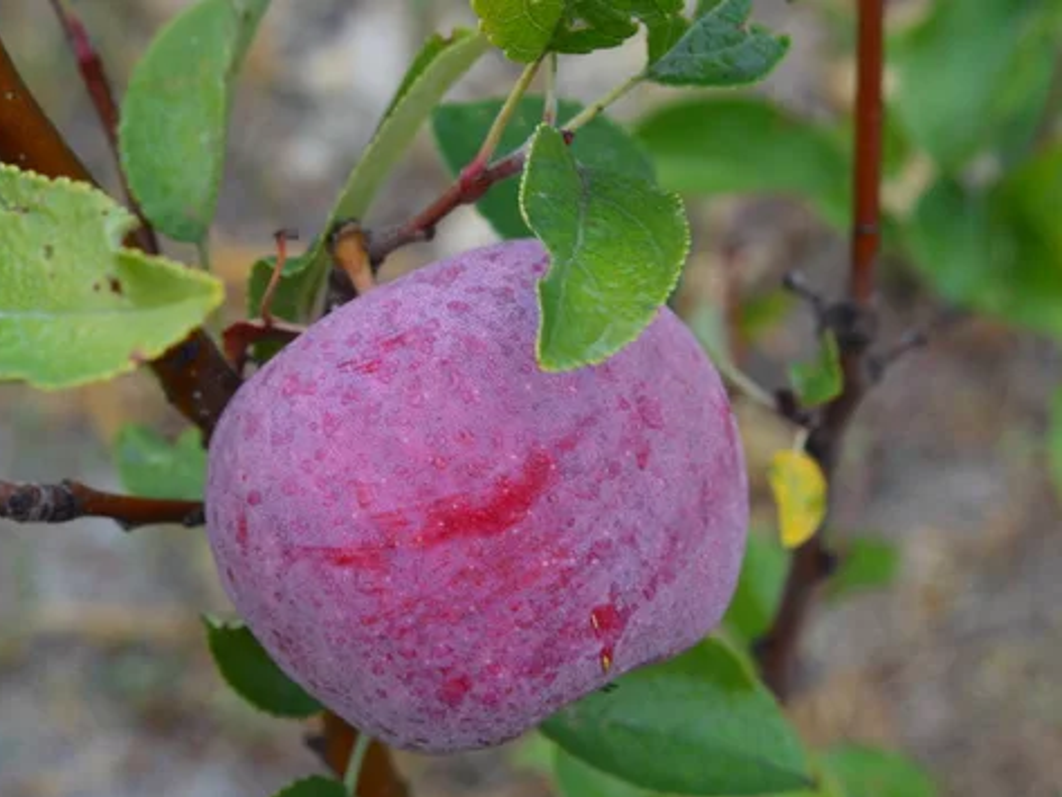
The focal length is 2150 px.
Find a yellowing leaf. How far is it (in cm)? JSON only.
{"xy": [798, 495], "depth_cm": 35.3}
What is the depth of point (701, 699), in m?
0.349
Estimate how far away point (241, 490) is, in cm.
29.1
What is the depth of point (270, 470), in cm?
28.7
